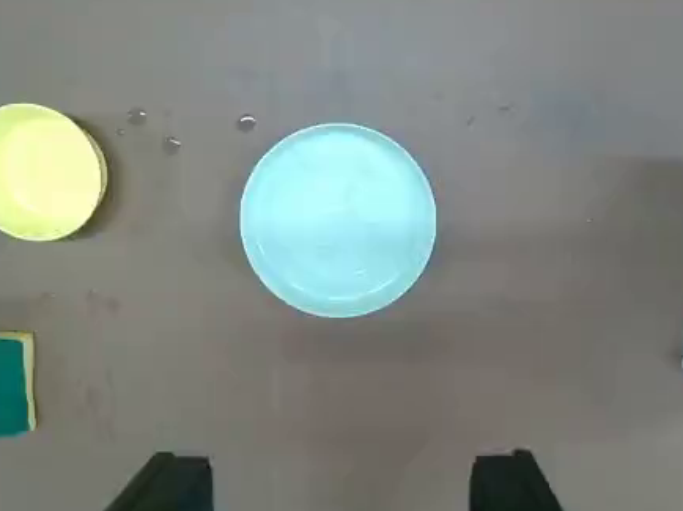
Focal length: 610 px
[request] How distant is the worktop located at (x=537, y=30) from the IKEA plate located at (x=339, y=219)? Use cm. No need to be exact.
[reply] 25 cm
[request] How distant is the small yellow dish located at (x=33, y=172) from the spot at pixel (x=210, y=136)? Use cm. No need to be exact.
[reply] 17 cm
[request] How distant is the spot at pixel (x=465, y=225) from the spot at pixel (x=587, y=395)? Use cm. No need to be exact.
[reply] 23 cm
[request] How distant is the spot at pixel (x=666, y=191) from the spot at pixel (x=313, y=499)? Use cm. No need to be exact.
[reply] 48 cm
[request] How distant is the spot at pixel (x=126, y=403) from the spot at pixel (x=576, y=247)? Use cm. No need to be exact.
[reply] 48 cm
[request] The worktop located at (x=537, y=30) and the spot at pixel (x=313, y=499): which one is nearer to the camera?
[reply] The worktop located at (x=537, y=30)
